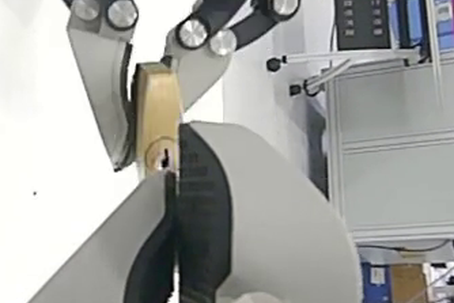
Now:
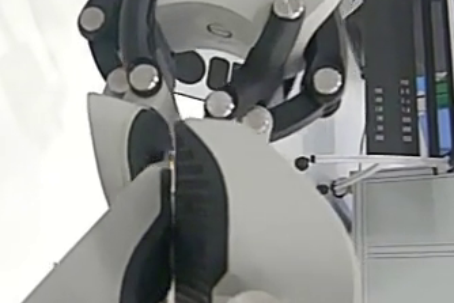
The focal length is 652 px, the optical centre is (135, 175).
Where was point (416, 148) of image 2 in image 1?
[387, 41]
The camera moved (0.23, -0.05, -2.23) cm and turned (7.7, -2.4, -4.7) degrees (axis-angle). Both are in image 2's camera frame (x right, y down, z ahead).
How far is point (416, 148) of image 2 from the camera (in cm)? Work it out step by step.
Match in image 1: (387, 41)
Lens distortion: small
Without the rotation = (387, 41) rotated by (-7.7, 2.4, 4.7) degrees = (421, 151)
Disparity in x = 421 - 416 = 5 px, too small to triangulate
Estimated depth ≈ 285.0 cm
